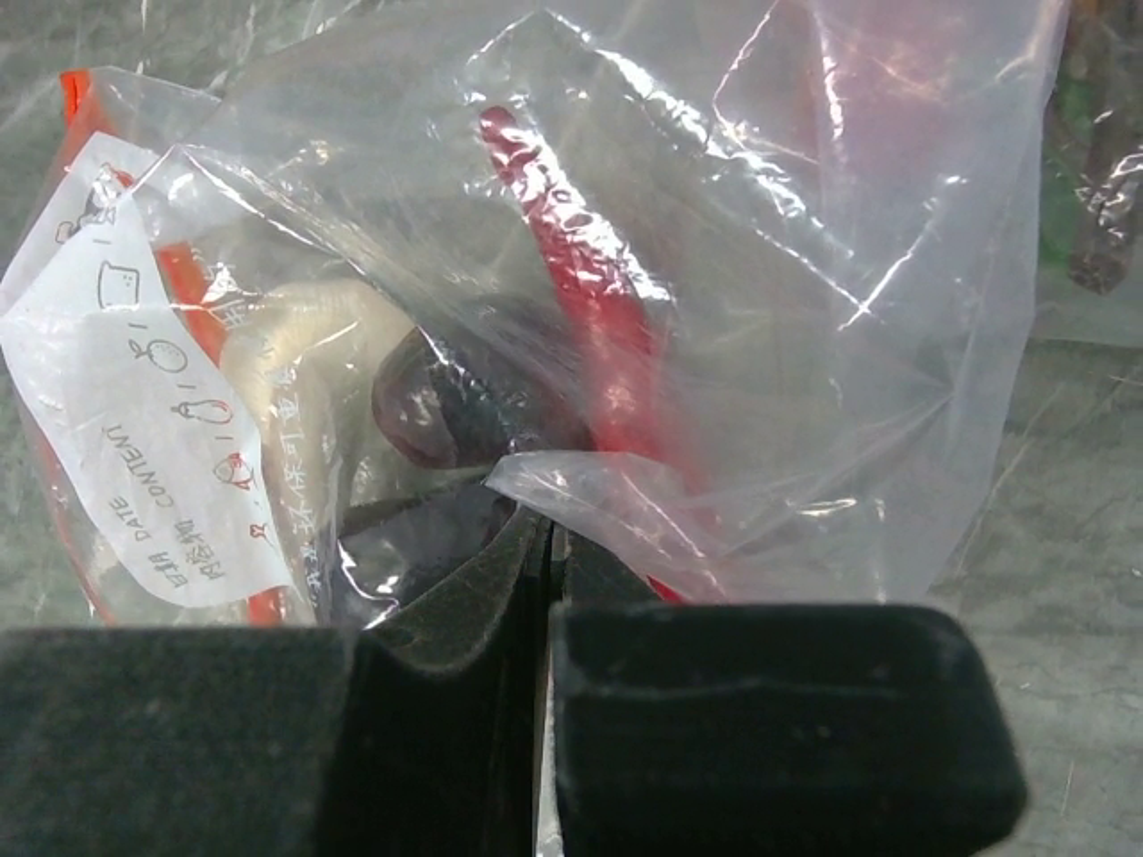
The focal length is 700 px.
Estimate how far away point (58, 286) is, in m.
0.16
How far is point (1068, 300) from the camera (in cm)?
15.6
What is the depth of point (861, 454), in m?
0.18
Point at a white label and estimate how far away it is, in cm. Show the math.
Location: (156, 445)
Opposite edges: (37, 420), (205, 356)
Span in the image = sqrt((205 - 37)**2 + (420 - 356)**2) = 180 px
Actual span ~ 4.3 cm
Distance = focal length * actual span / span in the image = 700 * 4.3 / 180 = 16.7 cm
